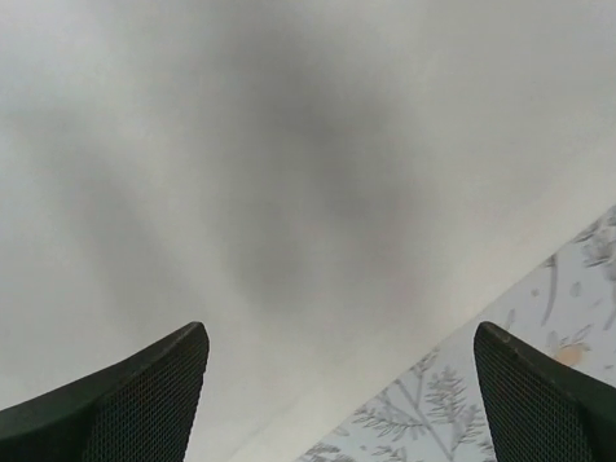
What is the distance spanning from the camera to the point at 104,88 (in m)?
0.185

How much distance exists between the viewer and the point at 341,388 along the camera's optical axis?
23.0 centimetres

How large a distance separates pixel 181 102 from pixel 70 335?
0.354ft

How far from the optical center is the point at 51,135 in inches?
7.46

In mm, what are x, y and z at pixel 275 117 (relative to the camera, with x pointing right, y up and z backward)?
(-12, 41, -190)

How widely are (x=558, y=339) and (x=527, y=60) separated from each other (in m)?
0.126

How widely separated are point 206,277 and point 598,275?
171 millimetres

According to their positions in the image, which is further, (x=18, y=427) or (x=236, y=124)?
(x=236, y=124)

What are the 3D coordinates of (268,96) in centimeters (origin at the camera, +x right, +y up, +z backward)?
(-1.4, 4.8, -18.8)

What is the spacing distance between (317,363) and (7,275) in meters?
0.130

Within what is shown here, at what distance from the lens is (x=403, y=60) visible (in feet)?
0.610

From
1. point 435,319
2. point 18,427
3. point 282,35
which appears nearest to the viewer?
point 18,427

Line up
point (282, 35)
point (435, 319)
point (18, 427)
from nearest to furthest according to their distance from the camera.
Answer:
1. point (18, 427)
2. point (282, 35)
3. point (435, 319)

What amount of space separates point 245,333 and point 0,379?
10.6 cm

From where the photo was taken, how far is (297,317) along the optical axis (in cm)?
21.7

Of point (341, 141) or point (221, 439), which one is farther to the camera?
point (221, 439)

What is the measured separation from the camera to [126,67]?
0.183 meters

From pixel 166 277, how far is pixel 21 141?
7.0 centimetres

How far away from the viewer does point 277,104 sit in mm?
189

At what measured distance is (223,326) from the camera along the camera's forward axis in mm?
217

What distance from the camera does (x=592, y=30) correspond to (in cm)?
18.5

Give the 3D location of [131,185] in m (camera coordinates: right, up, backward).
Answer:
(-0.066, 0.017, -0.196)

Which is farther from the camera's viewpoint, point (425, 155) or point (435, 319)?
point (435, 319)
